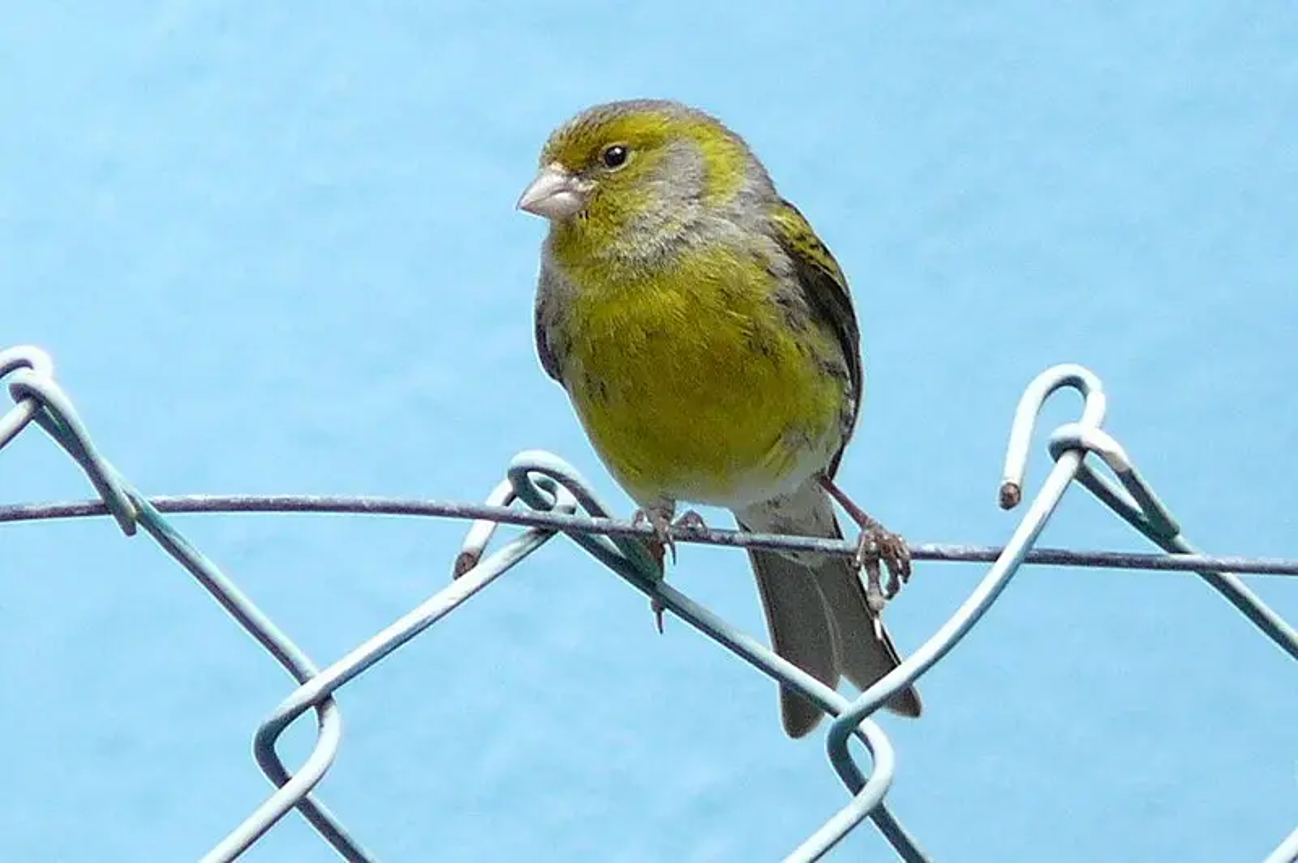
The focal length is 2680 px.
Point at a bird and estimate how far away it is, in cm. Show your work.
Pixel: (713, 367)
Opposite edges: (596, 109), (898, 712)
Size in the image = sqrt((898 - 596)^2 + (712 - 109)^2) = 674 px
True size ≈ 11.3 cm
Depth = focal length * true size / size in the image = 2680 * 11.3 / 674 = 44.9 cm
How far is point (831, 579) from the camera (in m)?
0.463
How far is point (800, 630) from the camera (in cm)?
45.5
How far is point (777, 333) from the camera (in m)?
0.440
